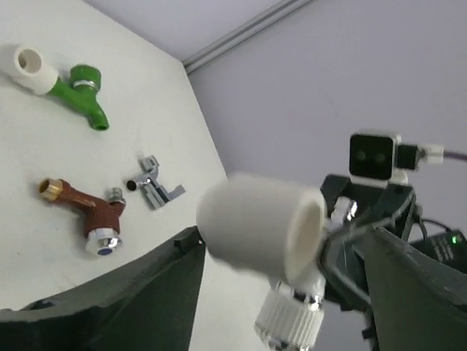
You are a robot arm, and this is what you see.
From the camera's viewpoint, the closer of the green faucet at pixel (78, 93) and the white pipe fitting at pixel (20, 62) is the white pipe fitting.
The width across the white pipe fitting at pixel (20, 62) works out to 4.1 cm.
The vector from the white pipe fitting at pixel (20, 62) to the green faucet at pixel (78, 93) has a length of 8.0 cm.
